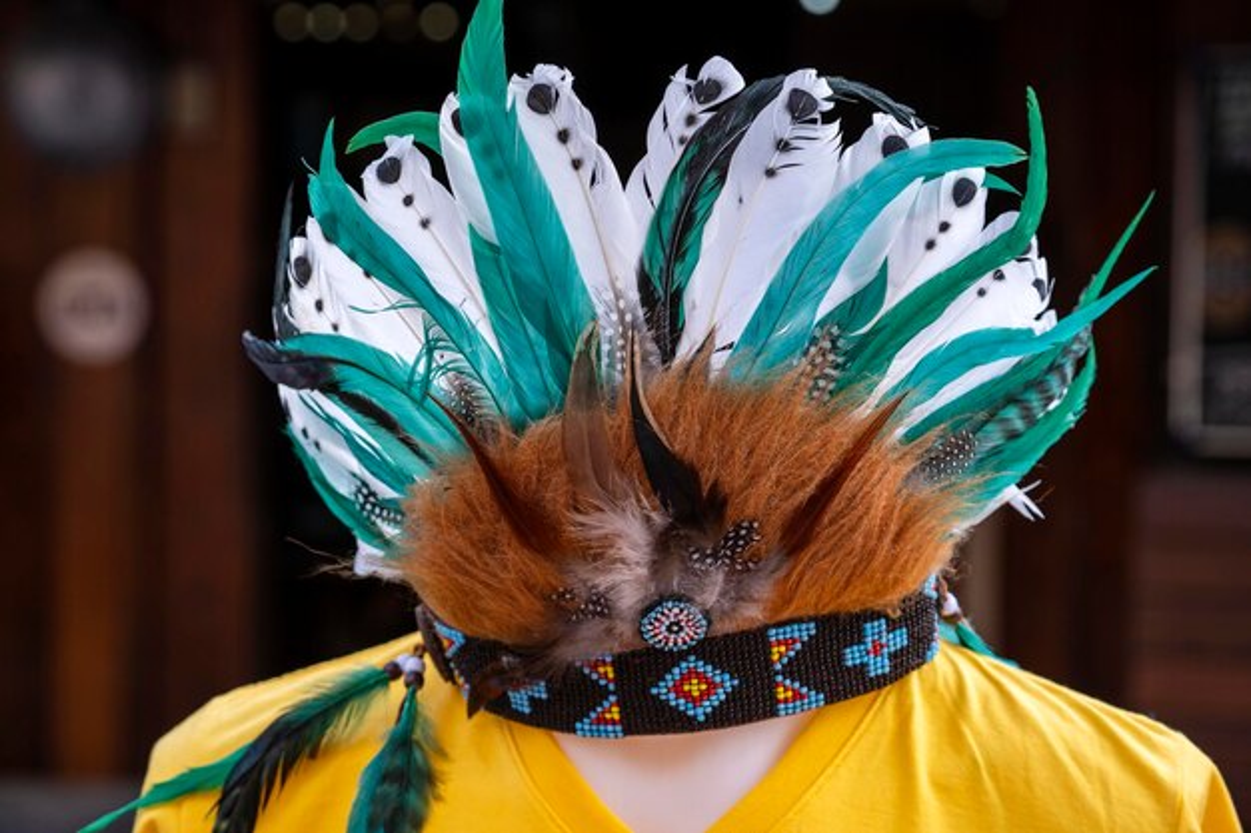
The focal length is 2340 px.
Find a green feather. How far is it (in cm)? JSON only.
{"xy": [958, 272], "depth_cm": 90.3}
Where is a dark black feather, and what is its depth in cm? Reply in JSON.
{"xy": [692, 208], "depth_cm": 88.7}
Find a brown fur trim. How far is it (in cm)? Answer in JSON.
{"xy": [616, 540], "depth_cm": 87.8}
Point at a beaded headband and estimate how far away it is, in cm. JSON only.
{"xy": [700, 670], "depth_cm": 89.9}
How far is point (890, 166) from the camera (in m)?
0.88
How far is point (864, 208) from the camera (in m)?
0.88
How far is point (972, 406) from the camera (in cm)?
92.4
